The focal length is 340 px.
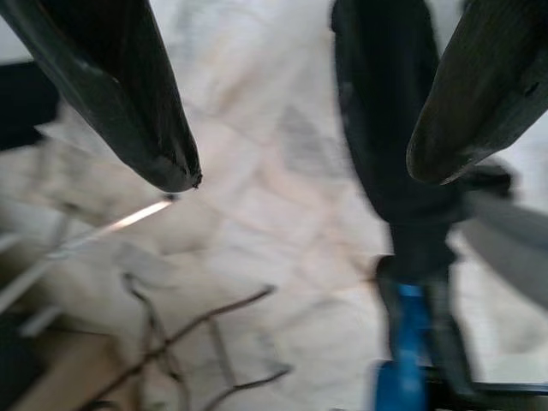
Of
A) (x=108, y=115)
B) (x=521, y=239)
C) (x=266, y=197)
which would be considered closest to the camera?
(x=108, y=115)

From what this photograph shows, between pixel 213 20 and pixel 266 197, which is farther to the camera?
pixel 266 197

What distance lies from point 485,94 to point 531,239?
0.312 m

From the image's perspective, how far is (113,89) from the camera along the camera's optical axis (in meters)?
0.057

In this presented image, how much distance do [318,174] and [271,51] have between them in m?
0.330

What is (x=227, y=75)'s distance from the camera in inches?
34.38

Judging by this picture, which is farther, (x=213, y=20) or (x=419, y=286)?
(x=213, y=20)

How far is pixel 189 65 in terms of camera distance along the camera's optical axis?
0.881 m

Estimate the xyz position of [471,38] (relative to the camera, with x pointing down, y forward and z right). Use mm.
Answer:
(-34, 68, 39)

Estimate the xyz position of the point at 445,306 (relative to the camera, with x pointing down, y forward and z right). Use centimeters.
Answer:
(5.3, 18.9, 9.4)

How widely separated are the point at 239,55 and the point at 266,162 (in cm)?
27.8

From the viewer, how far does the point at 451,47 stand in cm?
7.5

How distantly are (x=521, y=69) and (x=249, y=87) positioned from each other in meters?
0.872

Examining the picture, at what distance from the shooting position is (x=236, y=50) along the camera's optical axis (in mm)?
848

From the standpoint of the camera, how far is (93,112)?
6.0 centimetres

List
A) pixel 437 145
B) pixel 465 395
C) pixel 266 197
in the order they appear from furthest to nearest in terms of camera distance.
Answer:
pixel 266 197, pixel 465 395, pixel 437 145

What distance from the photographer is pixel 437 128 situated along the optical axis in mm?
85

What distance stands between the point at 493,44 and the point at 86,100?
0.073 metres

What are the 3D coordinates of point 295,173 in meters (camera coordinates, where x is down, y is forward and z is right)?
(-0.103, 0.937, 0.057)

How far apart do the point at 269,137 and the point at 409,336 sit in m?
0.772

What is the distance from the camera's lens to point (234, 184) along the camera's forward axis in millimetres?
994

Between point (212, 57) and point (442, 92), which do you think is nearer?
point (442, 92)

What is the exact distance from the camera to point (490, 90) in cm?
6.6
